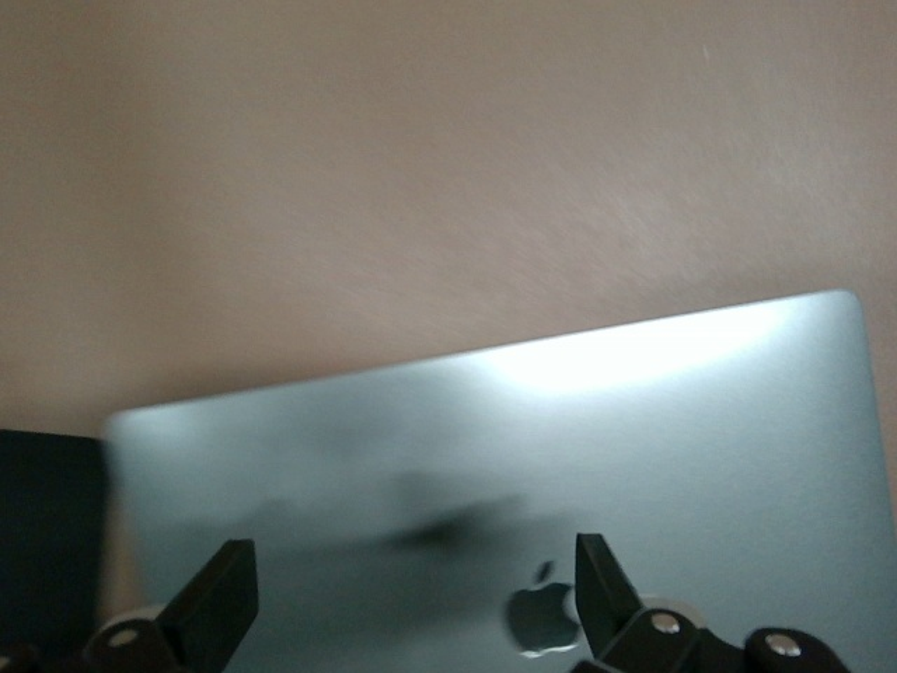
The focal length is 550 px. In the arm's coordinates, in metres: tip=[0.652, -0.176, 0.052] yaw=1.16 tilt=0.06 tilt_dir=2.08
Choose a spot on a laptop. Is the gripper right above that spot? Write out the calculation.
Laptop: pixel (412, 498)
Where the gripper would land: (422, 492)
Gap right in the picture ≈ -0.004 m
Gap up in the picture ≈ -0.003 m
Picture right, in the arm's axes = (cos(yaw), sin(yaw)) = (cos(1.16), sin(1.16)) = (0.399, 0.917)
Picture up, in the arm's axes = (-sin(yaw), cos(yaw)) = (-0.917, 0.399)
Move = gap right × picture right + gap up × picture up = -0.004 × (0.399, 0.917) + (-0.003) × (-0.917, 0.399) = (0.001, -0.005) m
Target = tip + move = (0.652, -0.176) + (0.001, -0.005) = (0.653, -0.181) m
Length of the move = √(0.001² + (-0.005)²) = 0.005 m
Lined up (within 0.02 m)? 0.005 < 0.02, so yes
